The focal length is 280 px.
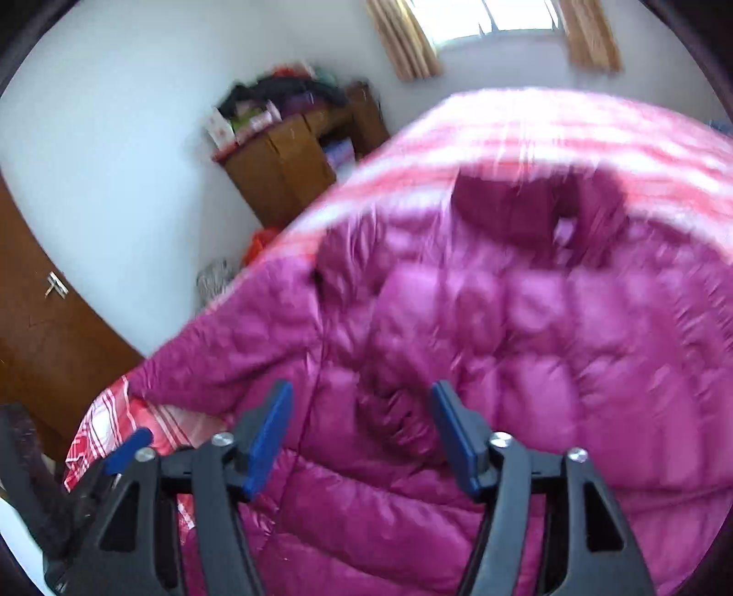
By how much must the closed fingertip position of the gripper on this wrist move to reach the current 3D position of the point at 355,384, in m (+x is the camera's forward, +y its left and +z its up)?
(0.023, 0.003, -0.005)

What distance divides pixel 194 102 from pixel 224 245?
1.036 metres

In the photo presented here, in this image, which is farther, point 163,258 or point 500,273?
point 163,258

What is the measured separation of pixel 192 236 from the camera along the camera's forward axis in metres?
1.464

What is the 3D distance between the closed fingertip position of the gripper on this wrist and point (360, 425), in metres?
0.024

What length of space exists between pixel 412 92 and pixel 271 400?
2.213 meters

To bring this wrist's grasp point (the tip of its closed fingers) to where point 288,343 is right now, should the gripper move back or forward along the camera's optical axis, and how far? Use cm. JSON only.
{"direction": "forward", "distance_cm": 5.1}

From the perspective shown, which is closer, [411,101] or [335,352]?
[335,352]

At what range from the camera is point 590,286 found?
0.131 metres

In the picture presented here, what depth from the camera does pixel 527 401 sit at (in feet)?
0.360

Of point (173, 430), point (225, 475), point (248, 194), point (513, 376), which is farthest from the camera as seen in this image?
point (248, 194)

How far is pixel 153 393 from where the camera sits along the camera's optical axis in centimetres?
26.3

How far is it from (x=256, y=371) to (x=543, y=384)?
177 mm

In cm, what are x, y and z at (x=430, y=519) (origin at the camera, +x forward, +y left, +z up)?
(9.4, -3.2, -9.2)

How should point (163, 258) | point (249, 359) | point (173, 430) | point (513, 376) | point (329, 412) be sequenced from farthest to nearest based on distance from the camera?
point (163, 258) → point (173, 430) → point (249, 359) → point (329, 412) → point (513, 376)

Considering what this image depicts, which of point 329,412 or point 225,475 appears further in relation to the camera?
point 329,412

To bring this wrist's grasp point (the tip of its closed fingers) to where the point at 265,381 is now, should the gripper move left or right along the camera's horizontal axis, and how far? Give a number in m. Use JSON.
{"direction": "left", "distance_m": 0.063}

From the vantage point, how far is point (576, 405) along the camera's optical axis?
95mm

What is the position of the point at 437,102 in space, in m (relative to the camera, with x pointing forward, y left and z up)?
(1.517, -0.562, 1.495)

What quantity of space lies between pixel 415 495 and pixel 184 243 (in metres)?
1.799

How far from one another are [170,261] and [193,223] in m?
0.277

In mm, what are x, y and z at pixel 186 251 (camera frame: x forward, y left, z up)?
(1452, 1069, 373)

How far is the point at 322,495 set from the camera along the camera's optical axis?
117mm

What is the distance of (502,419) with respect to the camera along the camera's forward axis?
4.31 inches

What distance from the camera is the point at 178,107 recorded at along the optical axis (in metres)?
1.100

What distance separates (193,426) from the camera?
216 millimetres

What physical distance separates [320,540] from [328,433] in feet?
0.197
